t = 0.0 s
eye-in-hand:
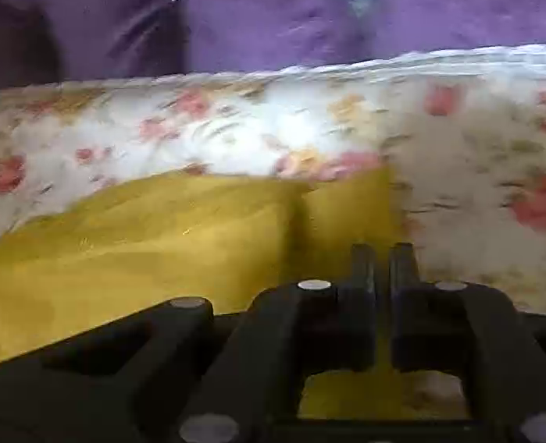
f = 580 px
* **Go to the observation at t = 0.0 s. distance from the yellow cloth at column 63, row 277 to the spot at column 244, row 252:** 0.07 m.
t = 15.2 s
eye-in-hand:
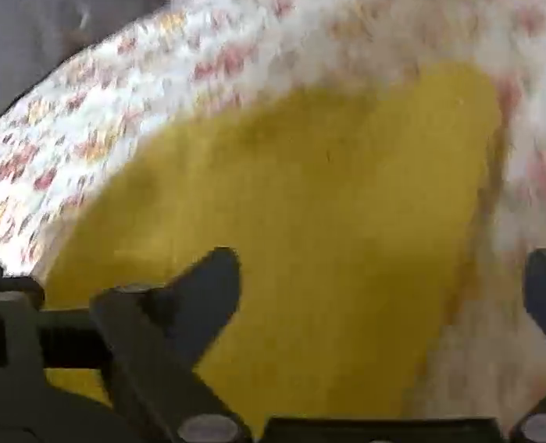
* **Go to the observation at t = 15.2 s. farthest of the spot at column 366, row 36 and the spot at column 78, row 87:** The spot at column 78, row 87.
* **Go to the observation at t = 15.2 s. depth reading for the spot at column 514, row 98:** 0.30 m.
